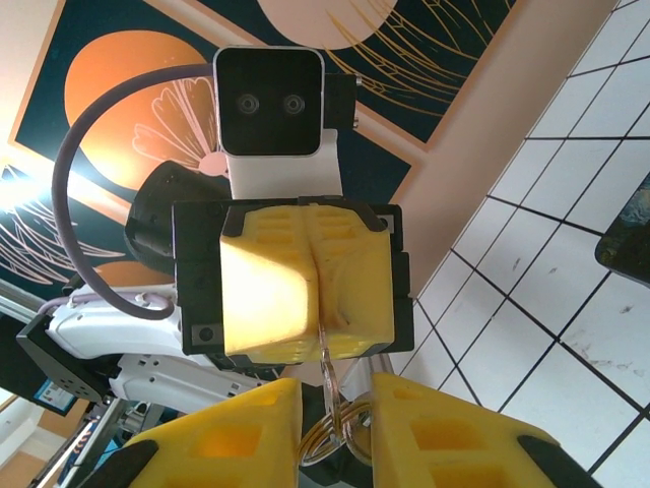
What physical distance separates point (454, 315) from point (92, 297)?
0.43 m

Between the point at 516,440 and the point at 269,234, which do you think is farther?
the point at 269,234

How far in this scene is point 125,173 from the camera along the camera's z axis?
0.70m

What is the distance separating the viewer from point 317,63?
15.8cm

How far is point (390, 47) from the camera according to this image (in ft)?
2.10

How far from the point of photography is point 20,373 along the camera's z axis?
1.704 ft

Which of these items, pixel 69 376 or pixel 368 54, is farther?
pixel 368 54

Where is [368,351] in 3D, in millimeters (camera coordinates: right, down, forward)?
(13, 31, 122)

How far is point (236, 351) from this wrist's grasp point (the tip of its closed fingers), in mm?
32

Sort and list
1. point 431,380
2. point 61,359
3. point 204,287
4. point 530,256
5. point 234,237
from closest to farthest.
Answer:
point 234,237, point 204,287, point 61,359, point 530,256, point 431,380

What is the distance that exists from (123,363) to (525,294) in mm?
433

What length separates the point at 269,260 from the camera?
10.1cm

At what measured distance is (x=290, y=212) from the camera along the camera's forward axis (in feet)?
0.46

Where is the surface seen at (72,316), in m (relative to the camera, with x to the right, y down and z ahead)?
(-0.235, 0.064, 0.371)

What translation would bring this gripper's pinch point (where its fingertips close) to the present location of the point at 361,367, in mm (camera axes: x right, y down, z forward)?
(64, 183, 638)

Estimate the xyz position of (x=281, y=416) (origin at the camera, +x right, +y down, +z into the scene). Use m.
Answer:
(-0.008, 0.030, 0.071)

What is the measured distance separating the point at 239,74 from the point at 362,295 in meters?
0.10

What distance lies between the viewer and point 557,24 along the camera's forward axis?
0.62 metres

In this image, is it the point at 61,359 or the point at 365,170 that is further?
the point at 365,170

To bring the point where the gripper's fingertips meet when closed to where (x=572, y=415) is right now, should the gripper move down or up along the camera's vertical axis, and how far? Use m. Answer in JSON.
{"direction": "down", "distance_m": 0.093}

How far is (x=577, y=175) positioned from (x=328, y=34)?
426 millimetres

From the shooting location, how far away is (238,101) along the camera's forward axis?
159 mm

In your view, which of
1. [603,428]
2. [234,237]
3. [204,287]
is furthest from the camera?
[603,428]

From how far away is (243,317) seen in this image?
108 mm

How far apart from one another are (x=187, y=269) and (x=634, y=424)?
29.6cm

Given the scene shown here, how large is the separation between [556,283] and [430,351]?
0.20 metres

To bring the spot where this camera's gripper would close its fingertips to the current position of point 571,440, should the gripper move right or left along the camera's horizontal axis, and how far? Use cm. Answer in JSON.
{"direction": "right", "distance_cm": 18.1}
